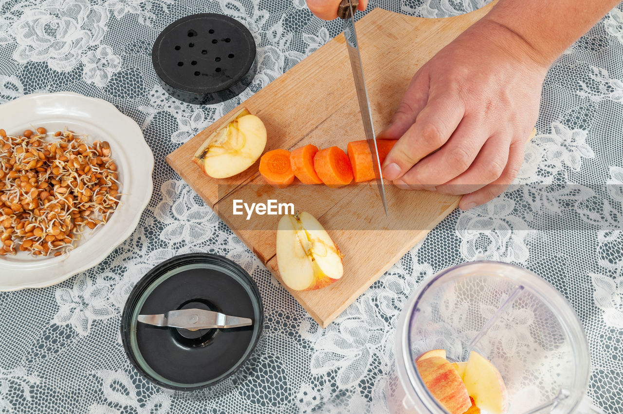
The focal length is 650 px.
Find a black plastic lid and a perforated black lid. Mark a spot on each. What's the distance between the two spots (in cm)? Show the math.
Black plastic lid: at (188, 345), depth ≈ 42.9 cm
Perforated black lid: at (205, 58), depth ≈ 54.2 cm
Gap in the image plane ≈ 21.7 cm
Depth gap = 54.2 - 42.9 = 11.3 cm
Straight-line distance = sqrt(gap in the image plane^2 + depth gap^2) = sqrt(21.7^2 + 11.3^2) = 24.5 cm
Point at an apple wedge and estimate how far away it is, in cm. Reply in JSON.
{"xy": [306, 253], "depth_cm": 45.0}
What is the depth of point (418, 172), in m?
0.478
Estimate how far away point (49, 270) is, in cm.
46.6
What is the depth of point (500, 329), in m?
0.399
